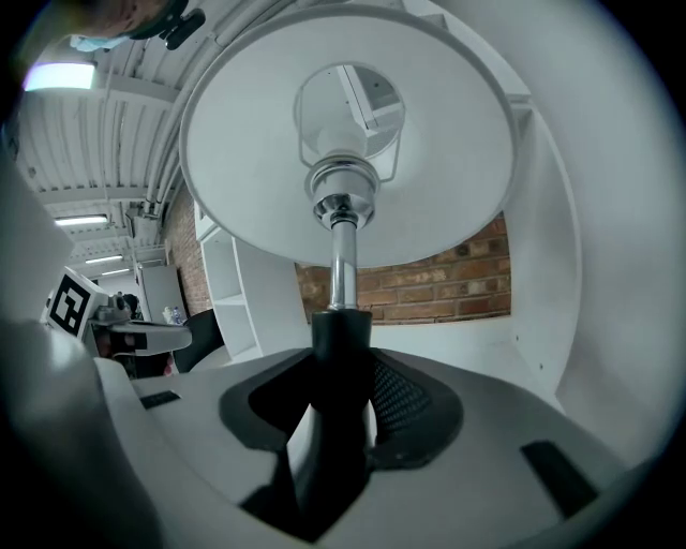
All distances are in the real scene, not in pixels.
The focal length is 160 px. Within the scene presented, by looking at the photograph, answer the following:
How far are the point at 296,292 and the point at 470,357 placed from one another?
588 mm

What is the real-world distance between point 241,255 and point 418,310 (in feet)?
1.858

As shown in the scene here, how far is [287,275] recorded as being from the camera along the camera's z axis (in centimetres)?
55.8

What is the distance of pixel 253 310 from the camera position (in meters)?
0.416

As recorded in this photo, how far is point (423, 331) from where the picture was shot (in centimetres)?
43.2

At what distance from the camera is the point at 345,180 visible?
0.359ft

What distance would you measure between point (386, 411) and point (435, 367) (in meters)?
0.038

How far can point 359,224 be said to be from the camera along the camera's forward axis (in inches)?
4.69

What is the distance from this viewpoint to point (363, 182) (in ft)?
0.361

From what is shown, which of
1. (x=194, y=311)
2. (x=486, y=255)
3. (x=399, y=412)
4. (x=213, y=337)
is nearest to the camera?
(x=399, y=412)

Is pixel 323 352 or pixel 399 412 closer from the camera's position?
pixel 399 412

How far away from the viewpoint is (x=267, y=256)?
0.486m

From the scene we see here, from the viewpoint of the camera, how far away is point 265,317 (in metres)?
0.446

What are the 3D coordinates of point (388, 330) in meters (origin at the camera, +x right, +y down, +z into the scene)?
(0.140, 0.184, 0.479)

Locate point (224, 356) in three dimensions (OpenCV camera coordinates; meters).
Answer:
(-0.500, 0.356, 0.544)

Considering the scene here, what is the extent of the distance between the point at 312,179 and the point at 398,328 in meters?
0.470

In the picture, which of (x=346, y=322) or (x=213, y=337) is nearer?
(x=346, y=322)
